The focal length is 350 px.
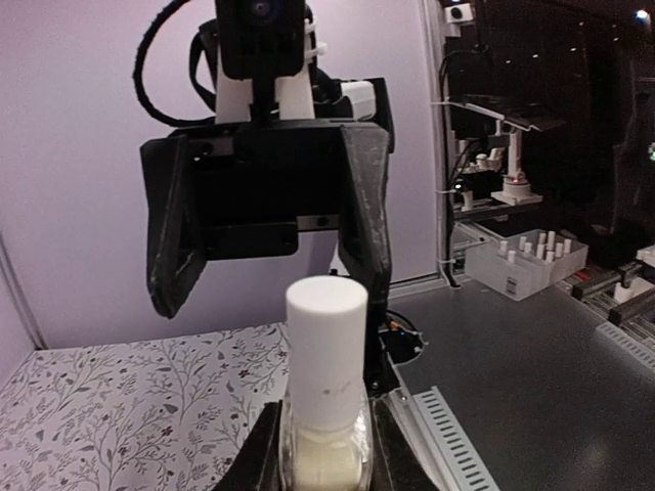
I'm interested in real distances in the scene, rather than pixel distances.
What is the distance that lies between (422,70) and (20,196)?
90.3 cm

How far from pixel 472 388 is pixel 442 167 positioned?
1.418ft

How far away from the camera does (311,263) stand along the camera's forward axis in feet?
2.350

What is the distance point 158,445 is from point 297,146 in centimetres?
45.9

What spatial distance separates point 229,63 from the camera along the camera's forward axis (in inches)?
5.24

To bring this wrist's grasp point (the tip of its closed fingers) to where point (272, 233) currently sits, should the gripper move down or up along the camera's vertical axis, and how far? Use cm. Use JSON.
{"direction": "up", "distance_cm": 5.5}

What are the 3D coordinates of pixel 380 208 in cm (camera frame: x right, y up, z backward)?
(1.9, 1.1, -12.0)

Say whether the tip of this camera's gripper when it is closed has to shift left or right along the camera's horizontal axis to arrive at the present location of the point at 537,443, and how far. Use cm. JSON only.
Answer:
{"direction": "right", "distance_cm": 25.8}

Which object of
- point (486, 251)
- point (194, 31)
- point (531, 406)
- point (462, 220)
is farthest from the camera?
point (462, 220)

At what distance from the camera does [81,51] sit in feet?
1.666

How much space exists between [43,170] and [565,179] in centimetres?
377.7

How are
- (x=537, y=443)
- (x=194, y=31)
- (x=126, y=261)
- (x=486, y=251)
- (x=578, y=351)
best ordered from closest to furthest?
(x=537, y=443), (x=578, y=351), (x=194, y=31), (x=126, y=261), (x=486, y=251)

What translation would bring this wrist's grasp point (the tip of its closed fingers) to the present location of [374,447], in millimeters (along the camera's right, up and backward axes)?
(11, 4, 22)

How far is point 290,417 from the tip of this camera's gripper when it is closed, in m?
0.024

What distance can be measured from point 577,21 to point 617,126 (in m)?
1.227

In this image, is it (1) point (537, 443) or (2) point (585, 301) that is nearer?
(1) point (537, 443)

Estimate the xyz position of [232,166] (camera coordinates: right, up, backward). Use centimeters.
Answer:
(-4.3, 3.6, -16.0)

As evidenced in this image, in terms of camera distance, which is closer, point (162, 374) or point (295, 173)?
point (295, 173)

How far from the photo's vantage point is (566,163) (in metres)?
2.905

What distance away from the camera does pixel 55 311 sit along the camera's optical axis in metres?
0.657

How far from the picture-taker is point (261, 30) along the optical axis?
0.405ft

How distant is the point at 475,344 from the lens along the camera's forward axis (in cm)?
52.6

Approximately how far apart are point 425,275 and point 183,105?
24.34 inches

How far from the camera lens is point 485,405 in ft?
1.308

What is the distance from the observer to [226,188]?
0.165 meters

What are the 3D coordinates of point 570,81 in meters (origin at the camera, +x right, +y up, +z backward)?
(2.616, 1.696, -2.803)

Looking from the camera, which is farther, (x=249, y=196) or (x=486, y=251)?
(x=486, y=251)
